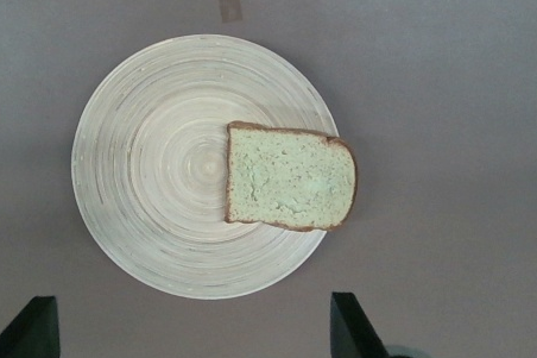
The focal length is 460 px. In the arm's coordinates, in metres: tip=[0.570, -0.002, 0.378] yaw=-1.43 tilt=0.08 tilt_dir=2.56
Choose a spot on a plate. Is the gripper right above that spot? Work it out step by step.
Plate: pixel (149, 152)
Going straight down, the gripper lands at: (233, 138)
Error right in the picture: about -0.100 m
Error up in the picture: about -0.018 m
Picture right, in the arm's axes = (cos(yaw), sin(yaw)) = (cos(-1.43), sin(-1.43)) = (0.140, -0.990)
Picture up, in the arm's axes = (-sin(yaw), cos(yaw)) = (0.990, 0.140)
Move = error right * picture right + error up * picture up = -0.100 * (0.140, -0.990) + (-0.018) * (0.990, 0.140) = (-0.032, 0.096) m
Goal = tip + move = (0.570, -0.002) + (-0.032, 0.096) = (0.538, 0.094) m
Length of the move = sqrt((-0.032)^2 + 0.096^2) = 0.101 m
Lined up (within 0.02 m)? 0.101 >= 0.02, so no
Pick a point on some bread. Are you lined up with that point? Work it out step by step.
Bread: pixel (291, 177)
Going straight down, the gripper lands at: (233, 138)
Error right in the picture: about 0.063 m
Error up in the picture: about -0.041 m
Picture right, in the arm's axes = (cos(yaw), sin(yaw)) = (cos(-1.43), sin(-1.43)) = (0.140, -0.990)
Picture up, in the arm's axes = (-sin(yaw), cos(yaw)) = (0.990, 0.140)
Move = error right * picture right + error up * picture up = 0.063 * (0.140, -0.990) + (-0.041) * (0.990, 0.140) = (-0.032, -0.068) m
Goal = tip + move = (0.570, -0.002) + (-0.032, -0.068) = (0.538, -0.070) m
Length of the move = sqrt((-0.032)^2 + (-0.068)^2) = 0.075 m
Lined up (within 0.02 m)? 0.075 >= 0.02, so no
